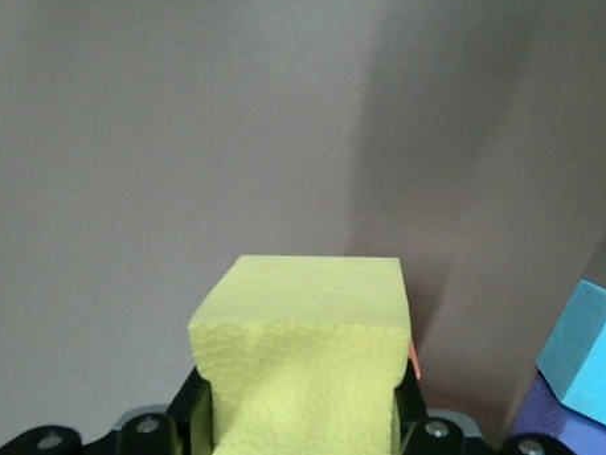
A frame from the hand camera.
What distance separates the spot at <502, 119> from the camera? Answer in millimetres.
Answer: ~287 mm
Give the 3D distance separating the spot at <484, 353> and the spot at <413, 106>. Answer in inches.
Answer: ~6.2 in
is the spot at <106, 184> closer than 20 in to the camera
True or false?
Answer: True
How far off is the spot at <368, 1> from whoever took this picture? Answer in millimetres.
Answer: ~285 mm
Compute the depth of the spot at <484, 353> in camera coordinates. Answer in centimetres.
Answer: ~31.1 cm
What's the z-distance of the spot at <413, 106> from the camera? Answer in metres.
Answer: ~0.292 m
